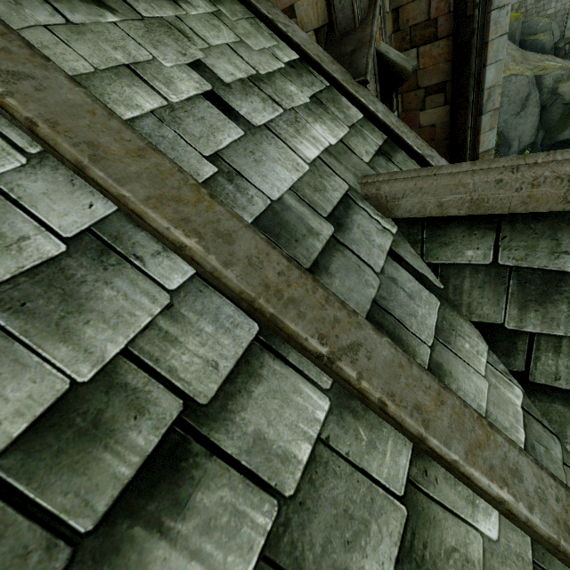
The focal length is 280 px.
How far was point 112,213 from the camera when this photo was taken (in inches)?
78.5

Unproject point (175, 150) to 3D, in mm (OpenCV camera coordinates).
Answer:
(-960, -1187, 2508)

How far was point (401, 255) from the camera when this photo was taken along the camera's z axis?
336 cm

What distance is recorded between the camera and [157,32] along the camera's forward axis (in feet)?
10.3

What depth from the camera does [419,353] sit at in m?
2.75

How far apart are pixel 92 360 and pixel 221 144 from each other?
2222 mm

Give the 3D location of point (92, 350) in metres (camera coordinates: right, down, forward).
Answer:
(-1.08, 0.37, 1.59)

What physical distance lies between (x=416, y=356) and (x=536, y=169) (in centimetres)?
207

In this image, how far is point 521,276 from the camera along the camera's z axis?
9.88 feet

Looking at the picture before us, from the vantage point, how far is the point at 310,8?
522 cm

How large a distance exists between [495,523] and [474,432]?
679mm

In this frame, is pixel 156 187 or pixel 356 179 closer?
pixel 156 187

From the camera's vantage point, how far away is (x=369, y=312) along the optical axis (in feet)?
8.86

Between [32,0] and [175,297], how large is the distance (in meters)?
3.06

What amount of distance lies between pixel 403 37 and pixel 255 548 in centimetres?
974

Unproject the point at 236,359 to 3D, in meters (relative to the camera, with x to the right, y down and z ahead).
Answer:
(-0.33, 0.51, 1.95)

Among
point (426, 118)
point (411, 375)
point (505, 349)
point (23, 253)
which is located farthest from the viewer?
point (426, 118)

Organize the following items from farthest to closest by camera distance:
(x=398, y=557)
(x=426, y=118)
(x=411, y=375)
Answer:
(x=426, y=118), (x=411, y=375), (x=398, y=557)

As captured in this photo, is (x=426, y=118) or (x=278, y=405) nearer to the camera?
(x=278, y=405)

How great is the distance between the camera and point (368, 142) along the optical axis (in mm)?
4262

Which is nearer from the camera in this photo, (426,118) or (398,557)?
(398,557)

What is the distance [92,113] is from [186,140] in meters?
0.72

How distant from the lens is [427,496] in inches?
83.7
